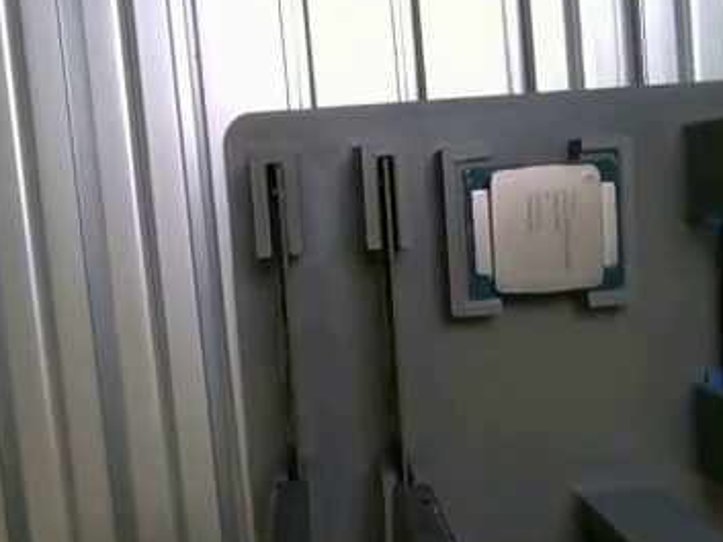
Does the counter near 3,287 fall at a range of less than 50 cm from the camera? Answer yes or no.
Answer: yes
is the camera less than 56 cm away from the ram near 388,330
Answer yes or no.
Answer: yes
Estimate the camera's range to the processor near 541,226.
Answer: approximately 27.8 cm
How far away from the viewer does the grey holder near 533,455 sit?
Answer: approximately 29.7 cm
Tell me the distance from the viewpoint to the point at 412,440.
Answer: approximately 29.1 cm
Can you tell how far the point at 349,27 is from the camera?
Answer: approximately 29.0 cm
